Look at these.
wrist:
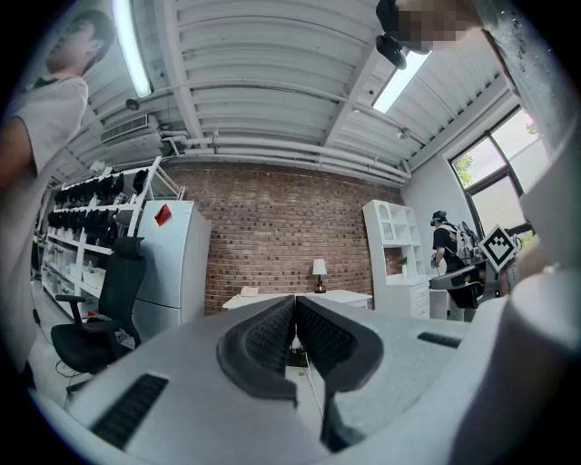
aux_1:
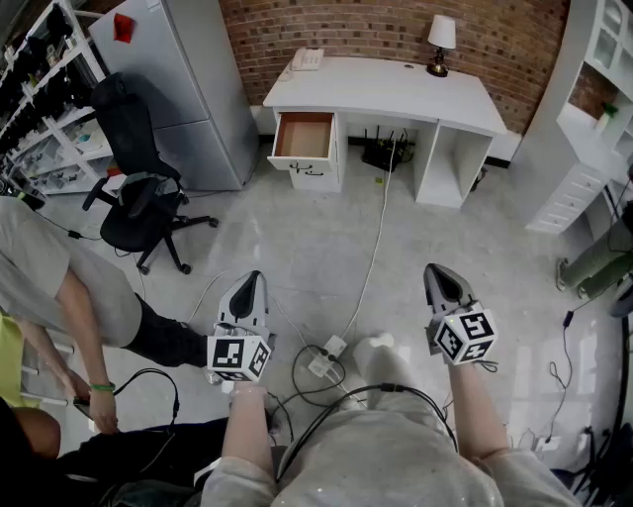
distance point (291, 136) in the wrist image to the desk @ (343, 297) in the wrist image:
2.2 m
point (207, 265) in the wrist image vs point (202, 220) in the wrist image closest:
Point (202, 220) in the wrist image
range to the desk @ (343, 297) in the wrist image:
1.1 m
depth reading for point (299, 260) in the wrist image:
1.6 m
